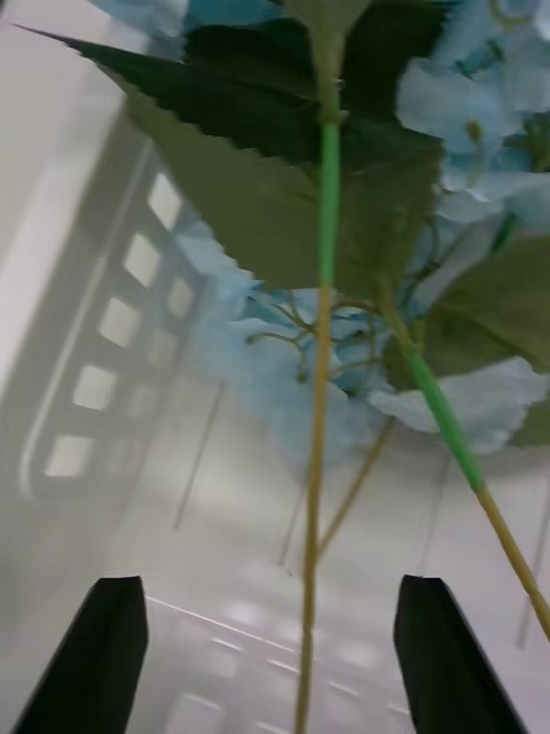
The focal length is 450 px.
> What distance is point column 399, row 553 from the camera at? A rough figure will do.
It's about 20 centimetres away.
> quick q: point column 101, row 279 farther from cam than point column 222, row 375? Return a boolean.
false
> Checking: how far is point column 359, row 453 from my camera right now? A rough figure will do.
21 centimetres, roughly.
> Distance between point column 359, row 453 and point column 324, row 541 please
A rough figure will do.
That's roughly 4 centimetres.
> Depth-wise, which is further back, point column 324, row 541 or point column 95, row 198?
Point column 324, row 541 sits farther back.
